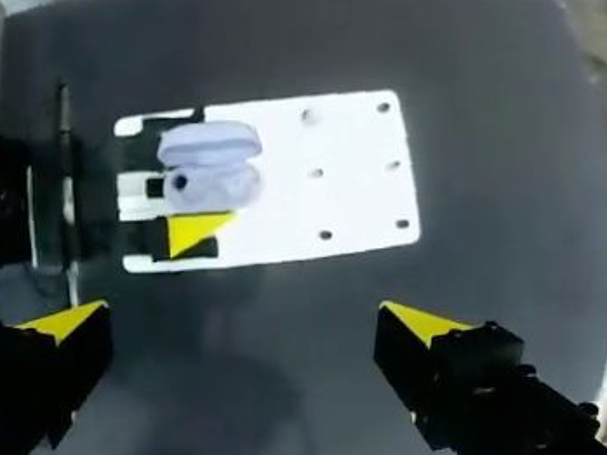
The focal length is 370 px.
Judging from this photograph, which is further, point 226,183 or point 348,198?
point 348,198

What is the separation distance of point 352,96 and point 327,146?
61mm

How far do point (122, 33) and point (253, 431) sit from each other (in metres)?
0.462

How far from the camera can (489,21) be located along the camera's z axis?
0.384m

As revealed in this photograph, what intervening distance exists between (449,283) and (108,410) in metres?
0.394

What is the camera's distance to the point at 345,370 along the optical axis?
0.361m

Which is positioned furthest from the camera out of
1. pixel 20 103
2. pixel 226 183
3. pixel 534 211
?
pixel 534 211

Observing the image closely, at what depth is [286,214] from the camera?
349 mm

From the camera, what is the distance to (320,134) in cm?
35.3

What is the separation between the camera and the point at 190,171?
16.4 centimetres

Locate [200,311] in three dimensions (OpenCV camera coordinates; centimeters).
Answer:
(-9.8, 8.4, 34.5)

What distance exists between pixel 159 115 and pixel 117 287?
0.596 ft

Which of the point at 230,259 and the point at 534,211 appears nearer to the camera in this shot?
the point at 230,259

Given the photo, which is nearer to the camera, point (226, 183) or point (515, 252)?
point (226, 183)

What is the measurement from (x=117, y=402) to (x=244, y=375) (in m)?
0.145

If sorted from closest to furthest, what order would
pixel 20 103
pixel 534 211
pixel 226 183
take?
pixel 226 183, pixel 20 103, pixel 534 211

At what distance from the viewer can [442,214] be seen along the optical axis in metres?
0.373

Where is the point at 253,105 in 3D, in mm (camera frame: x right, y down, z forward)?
(-49, -120, 346)

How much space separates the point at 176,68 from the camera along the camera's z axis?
34.2cm

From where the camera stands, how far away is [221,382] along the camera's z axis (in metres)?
0.347

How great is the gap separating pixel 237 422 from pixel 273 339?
105 mm

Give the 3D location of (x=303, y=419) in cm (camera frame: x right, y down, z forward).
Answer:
(0.5, 20.6, 35.6)

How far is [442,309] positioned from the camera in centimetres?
37.3
